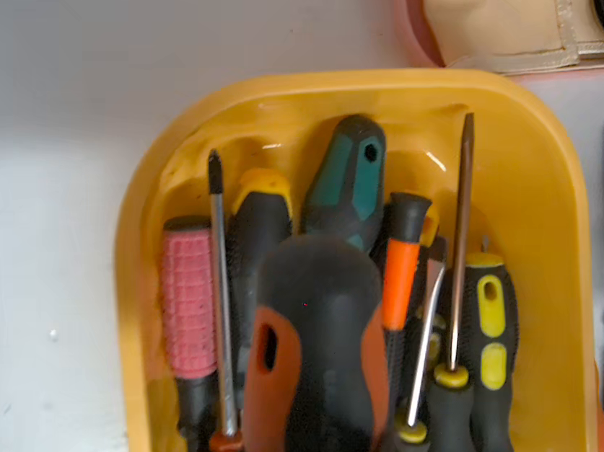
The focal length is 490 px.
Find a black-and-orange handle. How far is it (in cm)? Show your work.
Location: (315, 375)
Opposite edges: (244, 434), (382, 434)
Span in pixels = 382 - 244 = 138 px
Actual span ≈ 2.3 cm
Distance = focal length · actual span / span in pixels = 490 · 2.3 / 138 = 8.2 cm
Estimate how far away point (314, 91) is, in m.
0.14
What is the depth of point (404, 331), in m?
0.19
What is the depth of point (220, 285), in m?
0.18
